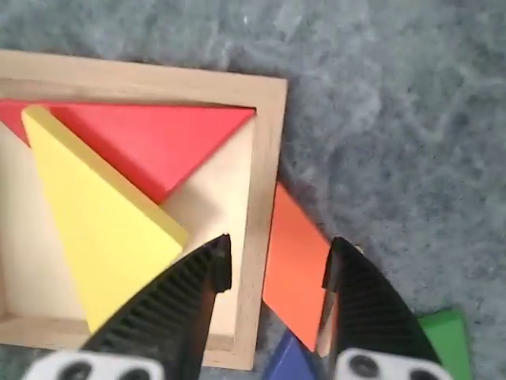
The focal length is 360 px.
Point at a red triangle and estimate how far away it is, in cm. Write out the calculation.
Location: (150, 138)
Edges: (143, 192), (145, 105)
Apparent span = √((145 − 143)² + (192 − 105)²) = 87 px
True span ≈ 3.2 cm
Depth = focal length × true span ÷ apparent span = 360 × 3.2 ÷ 87 = 13.2 cm
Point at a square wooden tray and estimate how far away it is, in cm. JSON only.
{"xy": [265, 150], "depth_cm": 13.0}
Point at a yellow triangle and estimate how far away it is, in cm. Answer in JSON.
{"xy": [95, 226], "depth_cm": 13.8}
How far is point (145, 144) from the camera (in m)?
0.132
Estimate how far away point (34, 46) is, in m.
0.134
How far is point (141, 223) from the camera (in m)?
0.134
